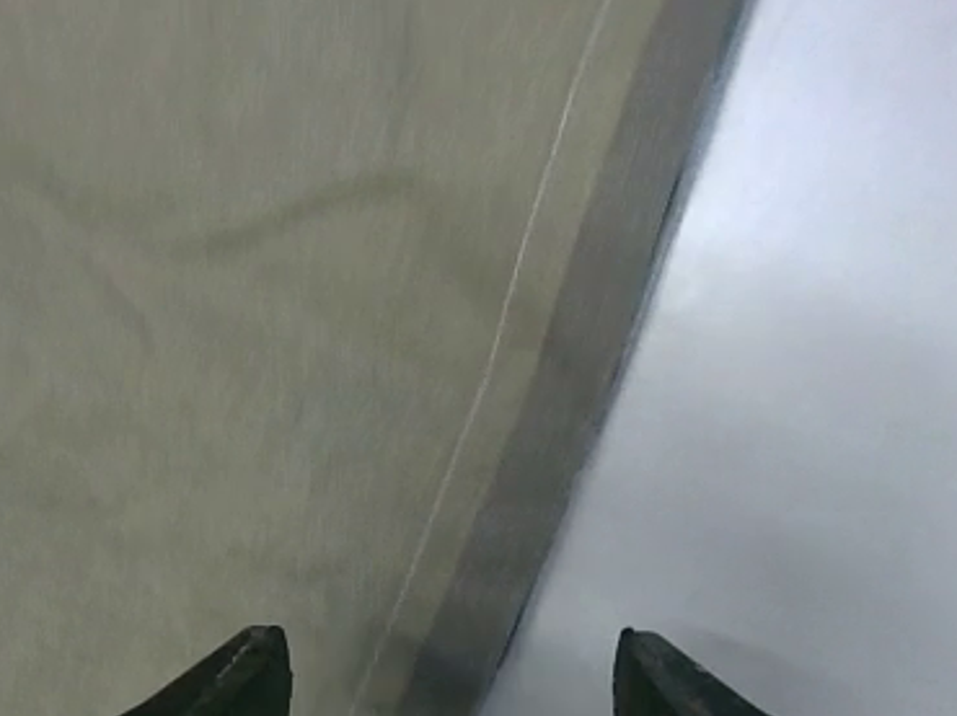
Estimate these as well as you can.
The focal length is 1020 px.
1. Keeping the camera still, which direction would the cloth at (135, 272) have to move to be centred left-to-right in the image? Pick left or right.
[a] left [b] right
[b]
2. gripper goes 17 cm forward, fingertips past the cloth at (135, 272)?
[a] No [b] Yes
[b]
